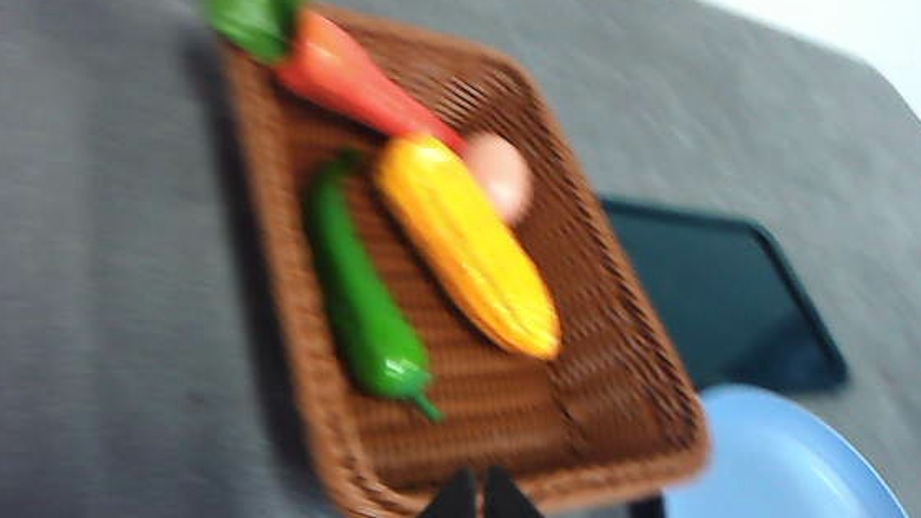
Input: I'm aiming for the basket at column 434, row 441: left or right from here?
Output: Left.
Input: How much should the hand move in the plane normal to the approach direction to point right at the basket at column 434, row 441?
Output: Left 2.3cm and down 10.9cm.
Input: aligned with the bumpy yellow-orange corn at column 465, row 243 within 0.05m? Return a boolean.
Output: True
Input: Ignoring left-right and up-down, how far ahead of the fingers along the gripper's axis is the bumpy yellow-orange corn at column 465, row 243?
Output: 25.2cm.
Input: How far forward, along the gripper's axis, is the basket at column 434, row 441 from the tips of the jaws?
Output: 20.0cm.
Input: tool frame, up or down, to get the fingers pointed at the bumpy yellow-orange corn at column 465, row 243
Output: Down.
